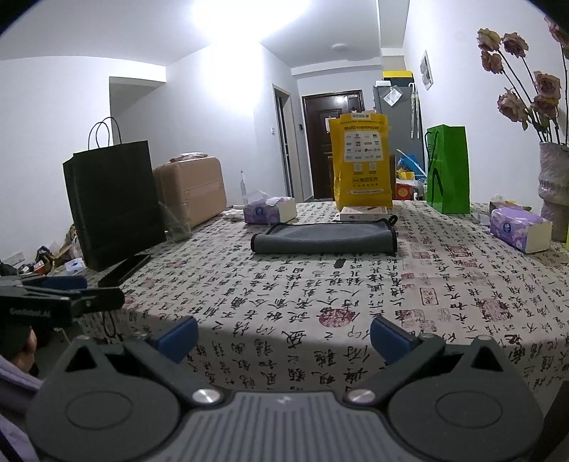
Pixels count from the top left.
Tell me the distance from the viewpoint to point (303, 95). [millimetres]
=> About 4404mm.
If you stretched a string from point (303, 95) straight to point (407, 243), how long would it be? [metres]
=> About 4.971m.
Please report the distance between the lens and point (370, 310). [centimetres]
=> About 31.0cm.
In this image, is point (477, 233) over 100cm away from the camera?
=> No.
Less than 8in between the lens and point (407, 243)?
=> No.
